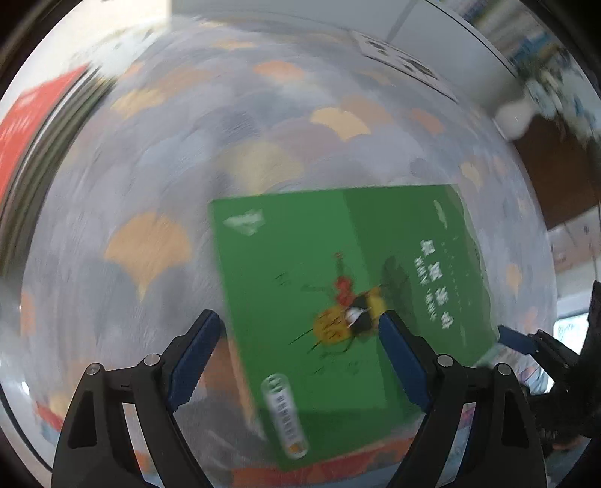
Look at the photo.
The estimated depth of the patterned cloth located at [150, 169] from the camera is 13.2 cm.
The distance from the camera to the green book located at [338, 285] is 13.9 cm.
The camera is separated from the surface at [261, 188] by 14.8 cm.
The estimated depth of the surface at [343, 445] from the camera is 10.9 cm.
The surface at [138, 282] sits 11.2 cm from the camera.
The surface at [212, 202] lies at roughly 13.5 cm from the camera.
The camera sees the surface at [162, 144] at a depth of 13.9 cm.
